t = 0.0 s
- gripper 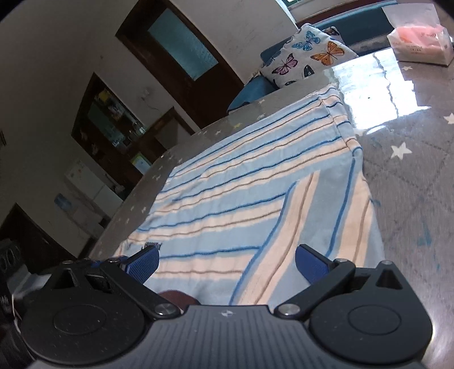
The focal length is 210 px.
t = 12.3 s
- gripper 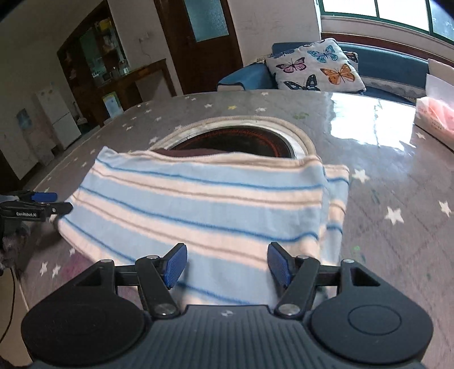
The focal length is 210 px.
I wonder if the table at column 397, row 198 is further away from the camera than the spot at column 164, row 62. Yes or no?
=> No
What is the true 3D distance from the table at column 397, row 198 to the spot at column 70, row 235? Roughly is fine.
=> 423 millimeters
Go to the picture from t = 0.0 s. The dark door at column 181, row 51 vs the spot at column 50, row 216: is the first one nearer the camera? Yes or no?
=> Yes
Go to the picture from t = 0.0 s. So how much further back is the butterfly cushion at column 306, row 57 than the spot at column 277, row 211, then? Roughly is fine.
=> 921 millimeters
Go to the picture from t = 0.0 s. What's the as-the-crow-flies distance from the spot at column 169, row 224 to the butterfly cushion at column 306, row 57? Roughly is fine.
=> 1413 millimeters
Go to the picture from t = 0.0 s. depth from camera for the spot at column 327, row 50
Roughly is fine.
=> 1033 millimeters
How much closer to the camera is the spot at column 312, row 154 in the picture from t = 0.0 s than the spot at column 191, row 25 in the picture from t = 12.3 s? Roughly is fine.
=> 1646 millimeters
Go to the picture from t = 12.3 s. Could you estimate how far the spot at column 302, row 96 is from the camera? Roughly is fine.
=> 436 millimeters
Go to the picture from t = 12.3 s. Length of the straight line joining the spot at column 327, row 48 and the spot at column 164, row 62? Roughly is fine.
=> 1857 millimeters
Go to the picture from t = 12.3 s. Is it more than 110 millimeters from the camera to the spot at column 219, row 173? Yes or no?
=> Yes
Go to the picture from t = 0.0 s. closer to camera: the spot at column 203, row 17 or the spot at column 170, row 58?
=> The spot at column 203, row 17
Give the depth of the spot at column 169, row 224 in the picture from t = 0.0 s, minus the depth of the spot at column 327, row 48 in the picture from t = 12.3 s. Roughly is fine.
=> -752 millimeters
